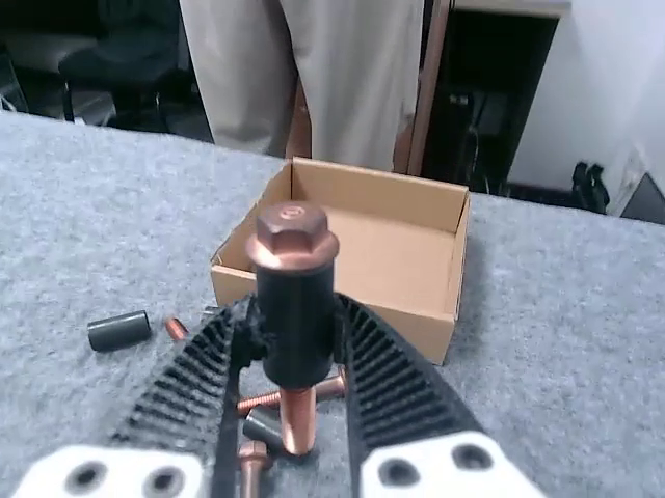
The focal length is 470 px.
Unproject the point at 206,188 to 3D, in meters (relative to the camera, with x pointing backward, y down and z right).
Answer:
(-0.439, -0.050, -0.112)

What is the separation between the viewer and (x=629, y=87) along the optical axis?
4.529 ft

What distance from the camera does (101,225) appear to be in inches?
15.41

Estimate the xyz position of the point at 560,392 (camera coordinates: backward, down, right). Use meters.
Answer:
(-0.273, 0.087, 0.135)

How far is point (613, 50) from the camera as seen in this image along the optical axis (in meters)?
1.338

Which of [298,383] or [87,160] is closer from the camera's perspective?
[298,383]

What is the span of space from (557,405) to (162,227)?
31.1 cm

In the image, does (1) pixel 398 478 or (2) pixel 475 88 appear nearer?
(1) pixel 398 478

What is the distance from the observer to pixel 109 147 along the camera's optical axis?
499 millimetres

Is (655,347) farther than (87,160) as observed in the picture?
No

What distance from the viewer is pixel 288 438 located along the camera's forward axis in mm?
150

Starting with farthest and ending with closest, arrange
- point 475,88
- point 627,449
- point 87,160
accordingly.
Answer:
point 475,88, point 87,160, point 627,449

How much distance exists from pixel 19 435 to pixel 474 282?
0.297m

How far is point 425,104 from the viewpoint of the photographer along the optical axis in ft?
4.048

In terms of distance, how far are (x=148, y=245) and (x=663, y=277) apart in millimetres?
394

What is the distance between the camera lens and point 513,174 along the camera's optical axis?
162.8 cm

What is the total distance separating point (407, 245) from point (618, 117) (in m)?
1.387

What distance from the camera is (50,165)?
1.542 feet

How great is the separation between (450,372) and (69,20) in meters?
2.218

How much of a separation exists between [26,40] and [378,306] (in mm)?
2333

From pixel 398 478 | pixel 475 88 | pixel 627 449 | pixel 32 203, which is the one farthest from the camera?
pixel 475 88

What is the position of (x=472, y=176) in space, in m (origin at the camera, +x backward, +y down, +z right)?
(-1.704, -0.234, 0.526)

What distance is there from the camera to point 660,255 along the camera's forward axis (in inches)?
14.71
